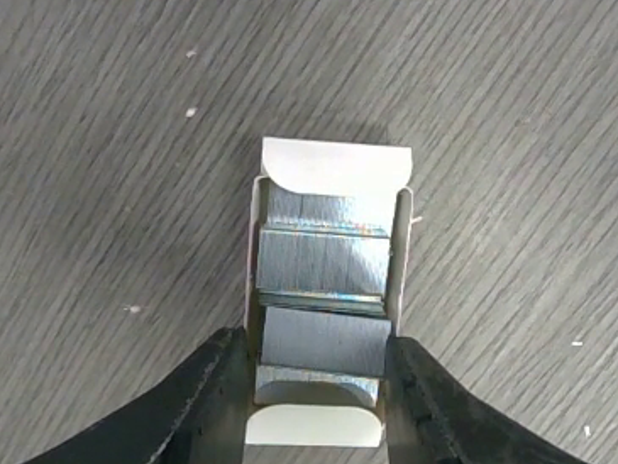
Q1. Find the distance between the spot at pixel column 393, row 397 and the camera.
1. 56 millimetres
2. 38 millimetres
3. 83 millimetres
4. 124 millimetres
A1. 4

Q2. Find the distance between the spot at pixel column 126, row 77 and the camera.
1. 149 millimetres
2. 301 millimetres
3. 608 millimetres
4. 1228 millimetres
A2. 1

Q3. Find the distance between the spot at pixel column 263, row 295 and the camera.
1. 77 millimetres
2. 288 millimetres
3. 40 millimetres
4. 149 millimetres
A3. 4

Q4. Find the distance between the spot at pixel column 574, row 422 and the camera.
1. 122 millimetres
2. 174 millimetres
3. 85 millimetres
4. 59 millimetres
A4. 2

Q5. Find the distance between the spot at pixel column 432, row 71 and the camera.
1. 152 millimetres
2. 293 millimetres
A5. 1

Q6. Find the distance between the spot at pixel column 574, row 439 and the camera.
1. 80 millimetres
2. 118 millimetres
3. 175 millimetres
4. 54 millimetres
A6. 3

